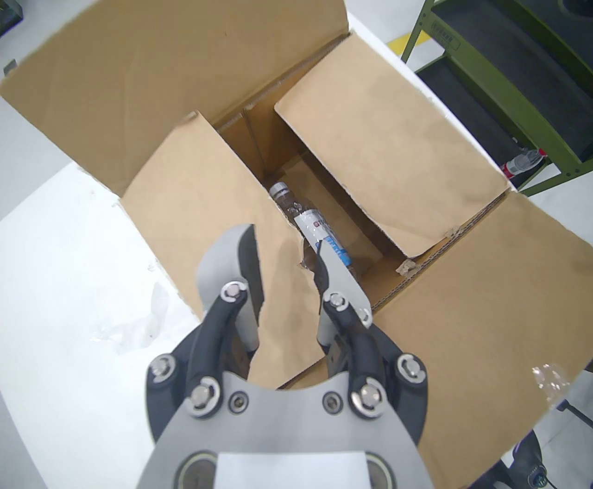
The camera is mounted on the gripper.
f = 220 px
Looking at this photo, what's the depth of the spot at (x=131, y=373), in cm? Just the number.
34.6

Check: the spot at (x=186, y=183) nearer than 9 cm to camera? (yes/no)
No

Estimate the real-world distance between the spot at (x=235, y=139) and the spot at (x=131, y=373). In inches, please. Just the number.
15.6

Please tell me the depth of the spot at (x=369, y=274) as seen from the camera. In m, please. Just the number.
0.308

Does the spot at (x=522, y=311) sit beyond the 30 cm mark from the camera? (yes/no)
No

